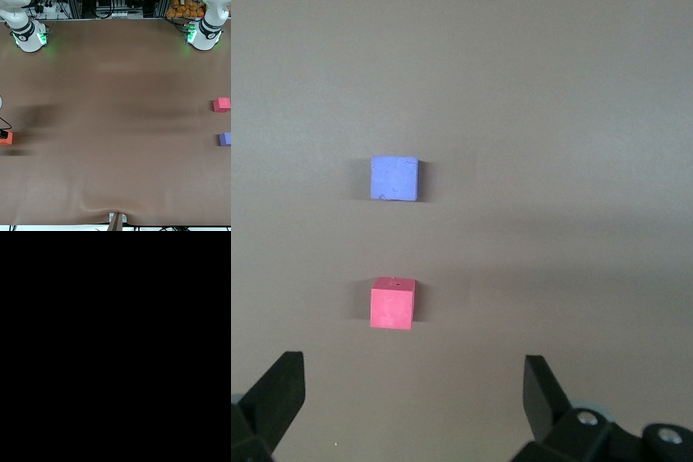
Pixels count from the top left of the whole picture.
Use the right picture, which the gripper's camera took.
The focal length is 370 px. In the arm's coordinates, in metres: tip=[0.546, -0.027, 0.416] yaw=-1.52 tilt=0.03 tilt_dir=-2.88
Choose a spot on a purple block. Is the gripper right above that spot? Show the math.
Purple block: at (393, 179)
Spot straight below the gripper: (430, 242)
Gap right in the picture: about -0.046 m
Gap up in the picture: about 0.097 m
Picture right, in the arm's axes = (cos(yaw), sin(yaw)) = (cos(-1.52), sin(-1.52)) = (0.051, -0.999)
Picture up, in the arm's axes = (-sin(yaw), cos(yaw)) = (0.999, 0.051)
Move = gap right * picture right + gap up * picture up = -0.046 * (0.051, -0.999) + 0.097 * (0.999, 0.051) = (0.095, 0.051) m
Goal = tip + move = (0.546, -0.027) + (0.095, 0.051) = (0.641, 0.024) m
Distance to move = sqrt(0.095^2 + 0.051^2) = 0.108 m
Lined up (within 0.02 m)? 0.108 >= 0.02, so no
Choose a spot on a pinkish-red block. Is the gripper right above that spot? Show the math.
Pinkish-red block: at (392, 303)
Spot straight below the gripper: (430, 242)
Gap right in the picture: about -0.056 m
Gap up in the picture: about -0.079 m
Picture right, in the arm's axes = (cos(yaw), sin(yaw)) = (cos(-1.52), sin(-1.52)) = (0.051, -0.999)
Picture up, in the arm's axes = (-sin(yaw), cos(yaw)) = (0.999, 0.051)
Move = gap right * picture right + gap up * picture up = -0.056 * (0.051, -0.999) + (-0.079) * (0.999, 0.051) = (-0.082, 0.052) m
Goal = tip + move = (0.546, -0.027) + (-0.082, 0.052) = (0.464, 0.025) m
Distance to move = sqrt((-0.082)^2 + 0.052^2) = 0.097 m
Lined up (within 0.02 m)? 0.097 >= 0.02, so no
